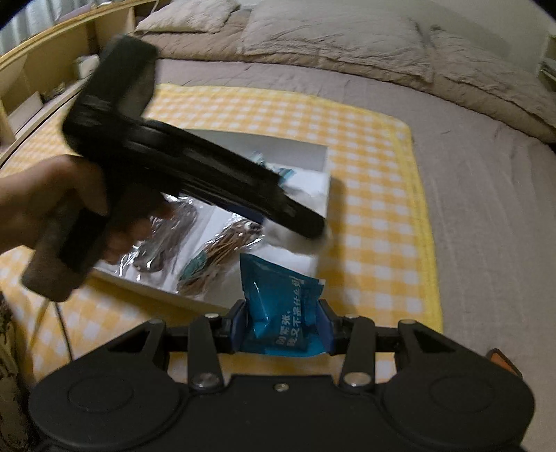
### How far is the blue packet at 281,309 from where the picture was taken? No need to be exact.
It's roughly 0.13m from the lens.

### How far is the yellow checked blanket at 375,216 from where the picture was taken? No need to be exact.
It's roughly 0.35m from the lens.

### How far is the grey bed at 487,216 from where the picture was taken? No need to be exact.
It's roughly 0.37m from the lens.

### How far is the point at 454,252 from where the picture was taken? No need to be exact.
It's roughly 0.32m from the lens.

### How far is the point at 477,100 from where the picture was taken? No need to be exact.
It's roughly 0.66m from the lens.

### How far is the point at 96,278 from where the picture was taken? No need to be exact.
It's roughly 0.27m from the lens.

